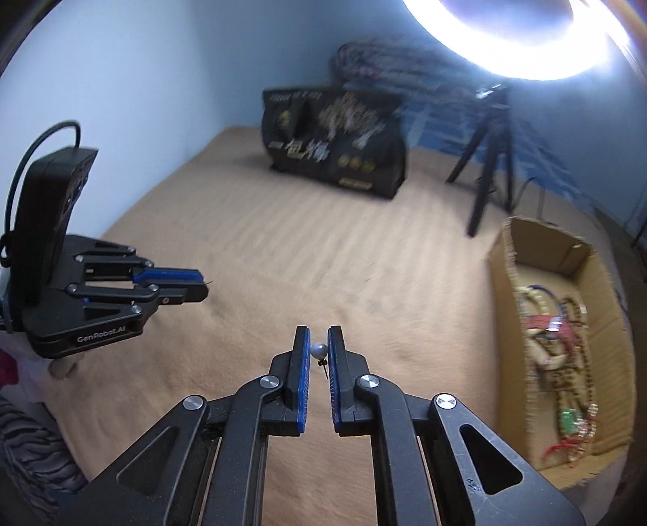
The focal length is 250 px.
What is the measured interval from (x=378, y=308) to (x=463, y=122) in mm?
800

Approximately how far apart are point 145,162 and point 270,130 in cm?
30.3

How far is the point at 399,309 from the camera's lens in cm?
22.4

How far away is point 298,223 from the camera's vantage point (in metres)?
0.32

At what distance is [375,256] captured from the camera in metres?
0.27

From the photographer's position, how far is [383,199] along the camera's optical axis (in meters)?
0.34

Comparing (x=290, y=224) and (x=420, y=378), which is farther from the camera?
(x=290, y=224)

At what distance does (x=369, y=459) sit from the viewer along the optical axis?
143 millimetres

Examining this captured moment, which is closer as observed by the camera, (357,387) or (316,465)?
(357,387)

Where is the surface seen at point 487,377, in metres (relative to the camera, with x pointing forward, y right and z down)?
(0.167, 0.149, 0.095)

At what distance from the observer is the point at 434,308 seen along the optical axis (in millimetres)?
219

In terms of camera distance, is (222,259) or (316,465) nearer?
(316,465)

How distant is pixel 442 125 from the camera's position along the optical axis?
0.59 metres

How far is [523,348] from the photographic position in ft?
0.41

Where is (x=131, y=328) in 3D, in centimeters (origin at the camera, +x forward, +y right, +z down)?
(11.6, -11.3, 3.6)

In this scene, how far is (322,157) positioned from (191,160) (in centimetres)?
36.9

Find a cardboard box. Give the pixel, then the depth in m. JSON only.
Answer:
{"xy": [506, 283], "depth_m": 0.178}

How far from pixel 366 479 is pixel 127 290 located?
0.703ft
